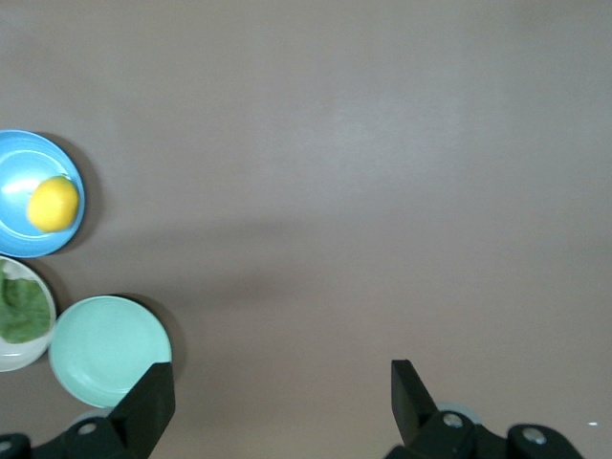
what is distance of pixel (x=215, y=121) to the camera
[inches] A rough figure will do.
~23 in.
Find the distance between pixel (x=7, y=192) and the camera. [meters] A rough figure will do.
~0.58 m.
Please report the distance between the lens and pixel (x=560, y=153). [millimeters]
~574 mm.
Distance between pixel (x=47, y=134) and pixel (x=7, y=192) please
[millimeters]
~113 mm.
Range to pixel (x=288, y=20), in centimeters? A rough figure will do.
~55 cm.
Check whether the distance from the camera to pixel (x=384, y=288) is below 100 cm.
Yes.
